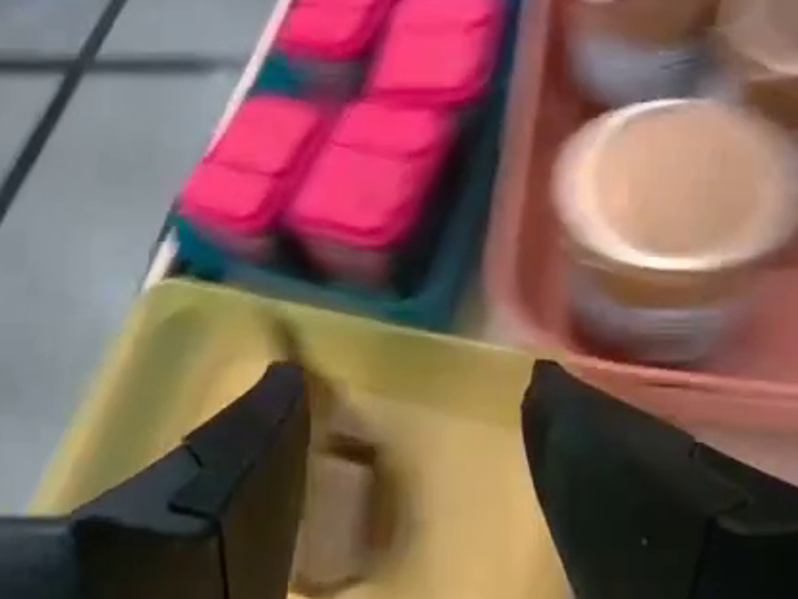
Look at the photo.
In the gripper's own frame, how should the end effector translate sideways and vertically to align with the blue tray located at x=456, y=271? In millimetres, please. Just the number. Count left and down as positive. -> -29, +23
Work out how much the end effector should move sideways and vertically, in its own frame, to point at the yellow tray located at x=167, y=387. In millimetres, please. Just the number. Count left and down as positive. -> +98, +88
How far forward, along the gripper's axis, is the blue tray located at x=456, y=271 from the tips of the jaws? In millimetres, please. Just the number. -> 136
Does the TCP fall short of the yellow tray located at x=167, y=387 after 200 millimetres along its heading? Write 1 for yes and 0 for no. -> 0
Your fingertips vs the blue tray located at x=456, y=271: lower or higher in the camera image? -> lower
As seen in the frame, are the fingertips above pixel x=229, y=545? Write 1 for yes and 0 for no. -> 1
